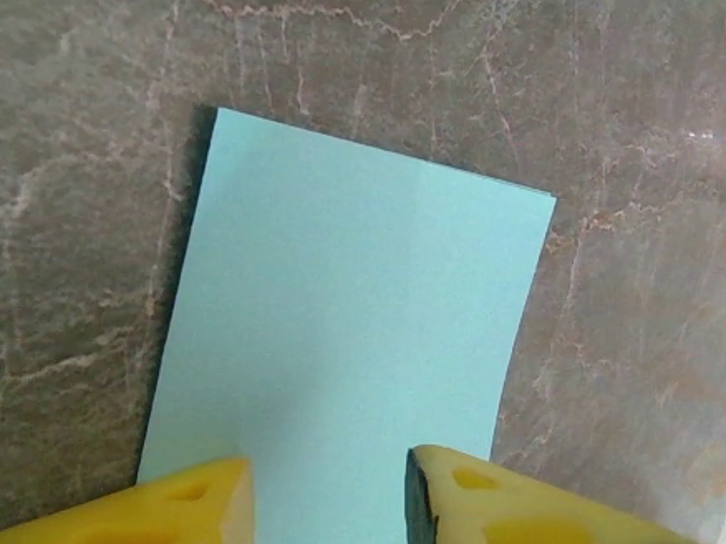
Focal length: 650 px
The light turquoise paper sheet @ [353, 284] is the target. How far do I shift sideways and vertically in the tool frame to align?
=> right: 0.4 cm / up: 2.1 cm
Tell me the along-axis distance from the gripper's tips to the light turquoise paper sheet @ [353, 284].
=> around 2.1 cm
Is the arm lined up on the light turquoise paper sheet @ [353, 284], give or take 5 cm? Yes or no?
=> yes
